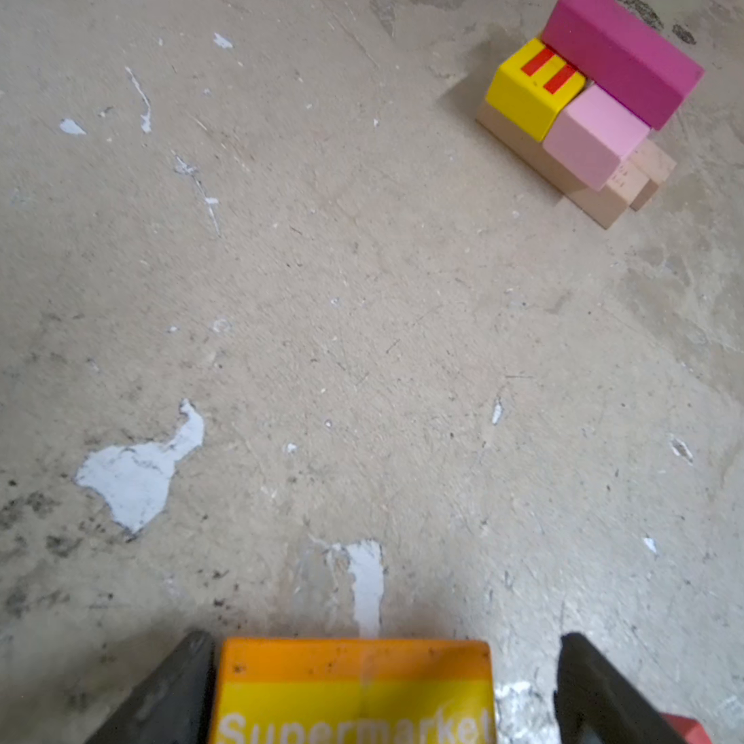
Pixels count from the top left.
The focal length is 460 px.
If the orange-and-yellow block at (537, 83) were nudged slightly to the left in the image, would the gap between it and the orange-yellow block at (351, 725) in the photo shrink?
yes
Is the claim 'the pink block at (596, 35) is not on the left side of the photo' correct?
yes
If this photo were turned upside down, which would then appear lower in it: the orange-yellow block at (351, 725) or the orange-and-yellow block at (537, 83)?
the orange-and-yellow block
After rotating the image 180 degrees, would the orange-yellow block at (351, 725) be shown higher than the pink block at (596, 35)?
yes
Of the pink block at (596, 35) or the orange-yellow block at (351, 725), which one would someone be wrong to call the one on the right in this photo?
the orange-yellow block
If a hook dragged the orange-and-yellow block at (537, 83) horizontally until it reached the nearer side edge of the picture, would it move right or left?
right
